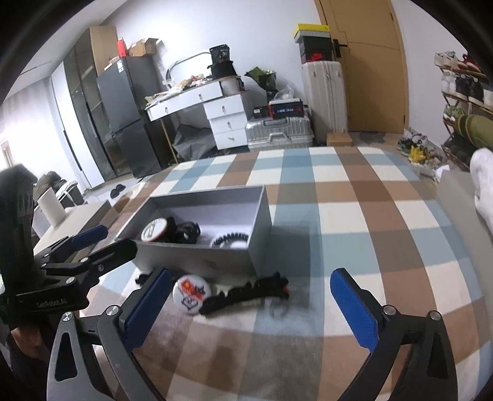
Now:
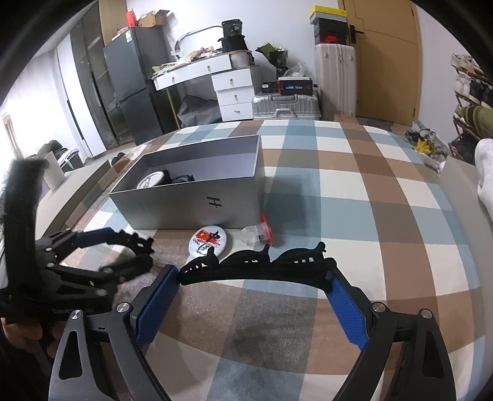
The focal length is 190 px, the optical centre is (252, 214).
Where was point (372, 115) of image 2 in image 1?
[364, 129]
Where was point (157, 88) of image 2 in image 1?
[151, 119]
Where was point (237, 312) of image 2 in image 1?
[249, 354]
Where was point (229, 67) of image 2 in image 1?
[219, 94]
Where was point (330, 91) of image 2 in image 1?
[320, 110]
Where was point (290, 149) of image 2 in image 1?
[288, 183]
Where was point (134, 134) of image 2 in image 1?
[131, 165]
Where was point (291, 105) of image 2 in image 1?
[284, 129]
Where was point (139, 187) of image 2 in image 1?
[143, 235]
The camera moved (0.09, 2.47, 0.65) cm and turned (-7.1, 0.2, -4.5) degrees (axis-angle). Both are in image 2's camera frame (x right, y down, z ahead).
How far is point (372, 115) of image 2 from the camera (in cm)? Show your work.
Match in image 1: (364, 129)
Lens distortion: too large to triangulate
Depth ≈ 150.0 cm
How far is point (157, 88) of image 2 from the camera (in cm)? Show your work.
Match in image 1: (151, 119)
Lens distortion: too large to triangulate
Depth ≈ 137.3 cm
